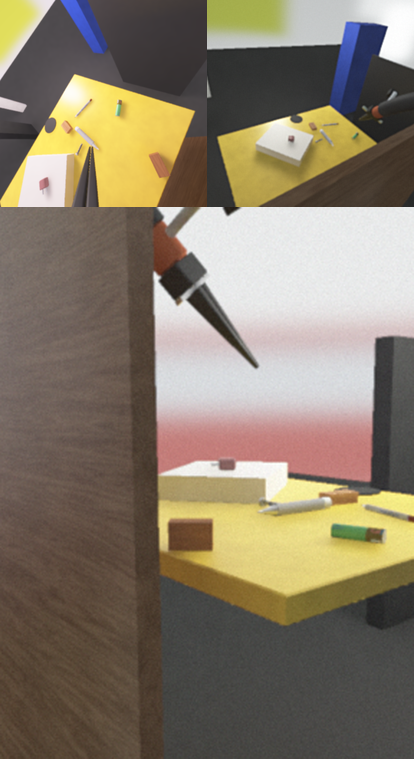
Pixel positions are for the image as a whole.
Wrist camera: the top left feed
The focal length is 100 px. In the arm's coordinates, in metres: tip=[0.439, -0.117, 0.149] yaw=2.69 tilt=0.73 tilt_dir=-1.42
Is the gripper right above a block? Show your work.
Block: pixel (159, 165)
Where the gripper would land if lowered vertically: (120, 143)
Offset right in the picture ≈ 0.106 m
Offset up in the picture ≈ -0.051 m
Picture right, in the arm's axes = (cos(yaw), sin(yaw)) = (cos(2.69), sin(2.69)) = (-0.900, 0.436)
Picture up, in the arm's axes = (-sin(yaw), cos(yaw)) = (-0.436, -0.900)
Move = offset right · picture right + offset up · picture up = 0.106 · (-0.900, 0.436) + (-0.051) · (-0.436, -0.900) = (-0.073, 0.092) m
New position = tip + move = (0.439, -0.117) + (-0.073, 0.092) = (0.366, -0.025) m
Length of the move = √((-0.073)² + 0.092²) = 0.117 m
Lined up (within 0.02 m)? 0.117 ≥ 0.02, so no
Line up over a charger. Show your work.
Charger: pixel (43, 184)
Where the gripper would land if lowered vertically: (120, 143)
Offset right in the picture ≈ -0.277 m
Offset up in the picture ≈ -0.135 m
Picture right, in the arm's axes = (cos(yaw), sin(yaw)) = (cos(2.69), sin(2.69)) = (-0.900, 0.436)
Picture up, in the arm's axes = (-sin(yaw), cos(yaw)) = (-0.436, -0.900)
Move = offset right · picture right + offset up · picture up = -0.277 · (-0.900, 0.436) + (-0.135) · (-0.436, -0.900) = (0.308, 0.001) m
New position = tip + move = (0.439, -0.117) + (0.308, 0.001) = (0.747, -0.116) m
Length of the move = √(0.308² + 0.001²) = 0.308 m
Lined up before moving (within 0.02 m)? 0.308 ≥ 0.02, so no
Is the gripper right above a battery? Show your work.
Battery: pixel (118, 108)
Where the gripper would land if lowered vertically: (120, 143)
Offset right in the picture ≈ 0.008 m (measured in the arm's xy plane; from this camera angle, the point appears left of the landing spot)
Offset up in the picture ≈ 0.125 m
Picture right, in the arm's axes = (cos(yaw), sin(yaw)) = (cos(2.69), sin(2.69)) = (-0.900, 0.436)
Picture up, in the arm's axes = (-sin(yaw), cos(yaw)) = (-0.436, -0.900)
Move = offset right · picture right + offset up · picture up = 0.008 · (-0.900, 0.436) + 0.125 · (-0.436, -0.900) = (-0.062, -0.109) m
New position = tip + move = (0.439, -0.117) + (-0.062, -0.109) = (0.377, -0.226) m
Length of the move = √((-0.062)² + (-0.109)²) = 0.125 m
Lined up (within 0.02 m)? 0.125 ≥ 0.02, so no
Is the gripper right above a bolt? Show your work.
Bolt: pixel (78, 150)
Where the gripper would land if lowered vertically: (120, 143)
Offset right in the picture ≈ -0.173 m
Offset up in the picture ≈ -0.029 m
Picture right, in the arm's axes = (cos(yaw), sin(yaw)) = (cos(2.69), sin(2.69)) = (-0.900, 0.436)
Picture up, in the arm's axes = (-sin(yaw), cos(yaw)) = (-0.436, -0.900)
Move = offset right · picture right + offset up · picture up = -0.173 · (-0.900, 0.436) + (-0.029) · (-0.436, -0.900) = (0.168, -0.049) m
New position = tip + move = (0.439, -0.117) + (0.168, -0.049) = (0.607, -0.166) m
Length of the move = √(0.168² + (-0.049)²) = 0.175 m
Lined up (within 0.02 m)? 0.175 ≥ 0.02, so no
